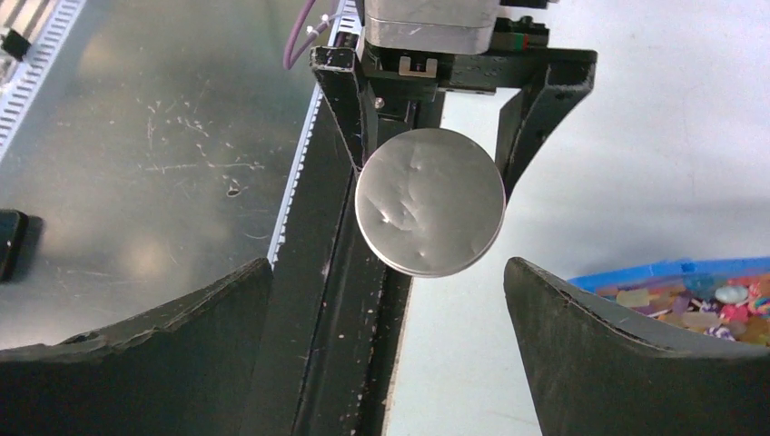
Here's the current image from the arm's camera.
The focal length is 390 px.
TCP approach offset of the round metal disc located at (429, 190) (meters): 0.066
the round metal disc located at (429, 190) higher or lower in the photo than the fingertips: higher
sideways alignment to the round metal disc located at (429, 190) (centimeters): 2.3 right
